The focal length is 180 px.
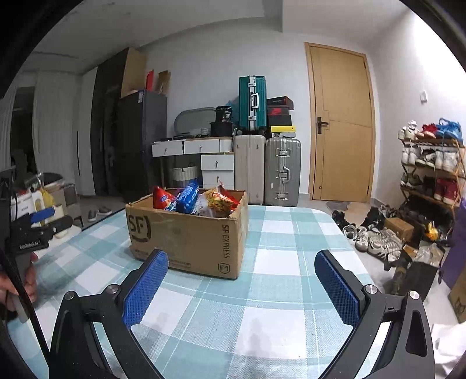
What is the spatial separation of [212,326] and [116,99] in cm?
288.3

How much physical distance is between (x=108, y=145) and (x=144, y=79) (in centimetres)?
115.6

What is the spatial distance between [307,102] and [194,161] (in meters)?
1.640

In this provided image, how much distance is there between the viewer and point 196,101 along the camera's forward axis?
2.057 m

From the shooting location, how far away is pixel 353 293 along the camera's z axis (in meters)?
0.061

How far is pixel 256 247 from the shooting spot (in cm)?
35.1

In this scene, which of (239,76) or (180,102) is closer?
(239,76)

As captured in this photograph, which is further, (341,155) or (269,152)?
(341,155)

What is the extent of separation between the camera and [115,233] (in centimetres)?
38.6

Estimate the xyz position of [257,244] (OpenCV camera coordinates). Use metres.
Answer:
(0.034, 0.088, 0.365)

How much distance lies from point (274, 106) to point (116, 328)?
200.5 cm

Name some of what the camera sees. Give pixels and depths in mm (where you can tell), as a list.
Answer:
- shoe rack [431,174]
- snack bags [200,199]: 279 mm

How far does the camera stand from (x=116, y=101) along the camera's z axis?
1.785m

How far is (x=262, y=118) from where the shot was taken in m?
1.643

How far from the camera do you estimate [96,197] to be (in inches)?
88.70

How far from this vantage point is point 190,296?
219mm

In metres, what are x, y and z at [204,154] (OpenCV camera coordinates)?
(-0.386, -0.494, 1.785)

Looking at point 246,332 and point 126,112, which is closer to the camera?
point 246,332
